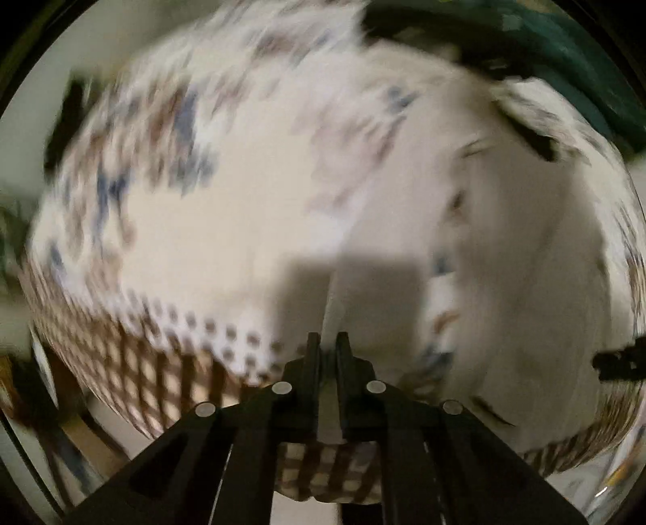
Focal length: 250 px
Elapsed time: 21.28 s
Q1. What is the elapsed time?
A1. 21.28 s

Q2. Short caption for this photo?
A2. Gripper reaching for patterned fabric

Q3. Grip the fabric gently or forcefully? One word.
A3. Gently

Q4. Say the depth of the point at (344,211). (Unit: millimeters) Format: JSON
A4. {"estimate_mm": 197}

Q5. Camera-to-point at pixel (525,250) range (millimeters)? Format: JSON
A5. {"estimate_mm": 170}

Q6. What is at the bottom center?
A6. A black two-fingered gripper

